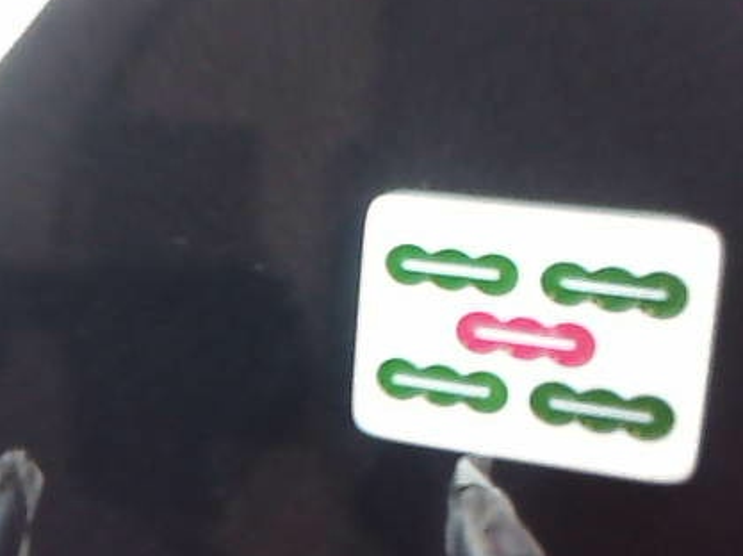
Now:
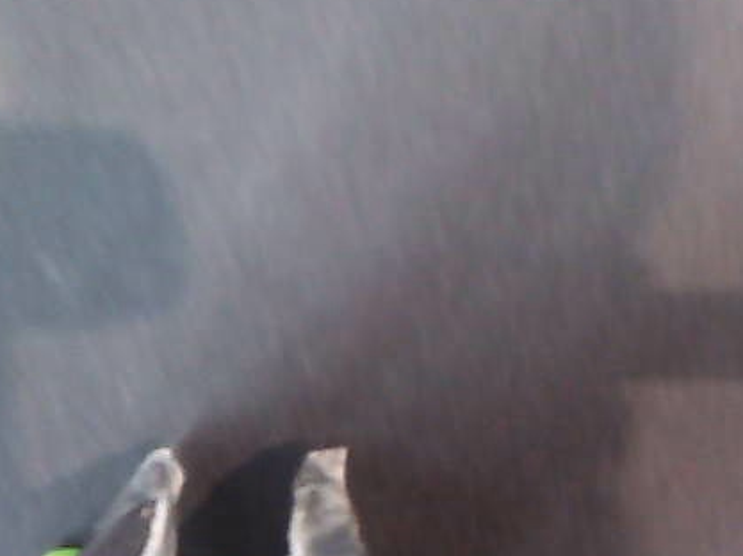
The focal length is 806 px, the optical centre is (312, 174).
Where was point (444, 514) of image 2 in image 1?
out of view
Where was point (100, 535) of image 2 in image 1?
on the gripper
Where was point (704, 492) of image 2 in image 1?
out of view
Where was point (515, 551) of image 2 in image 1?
out of view
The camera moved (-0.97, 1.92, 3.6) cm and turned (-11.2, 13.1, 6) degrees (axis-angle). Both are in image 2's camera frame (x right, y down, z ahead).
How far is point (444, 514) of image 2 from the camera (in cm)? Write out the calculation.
In image 1: out of view, so can't triangulate
Depth ≈ 11.1 cm
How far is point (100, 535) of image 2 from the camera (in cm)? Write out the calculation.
In image 1: it moves with the camera, so can't triangulate
Depth ≈ 8.3 cm
